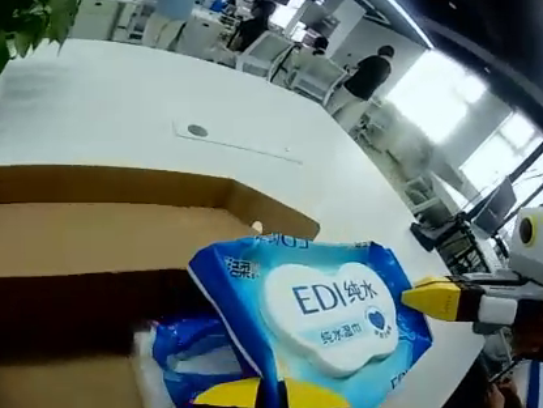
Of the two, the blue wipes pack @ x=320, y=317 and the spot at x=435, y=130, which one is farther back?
the spot at x=435, y=130
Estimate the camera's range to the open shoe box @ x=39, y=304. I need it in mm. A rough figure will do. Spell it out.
one hundred twenty-three millimetres
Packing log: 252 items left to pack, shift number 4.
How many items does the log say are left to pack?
There are 252 items left to pack.
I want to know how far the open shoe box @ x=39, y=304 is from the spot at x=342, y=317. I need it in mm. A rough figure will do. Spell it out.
one hundred ninety-four millimetres
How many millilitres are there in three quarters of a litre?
750 millilitres
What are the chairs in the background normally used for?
Sitting on
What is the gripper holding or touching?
A blue pack of wet wipes
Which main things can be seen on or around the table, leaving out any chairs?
There are blue packs of wipes, an open cardboard box, a white table, green leaves, a robot arm and people in the background.
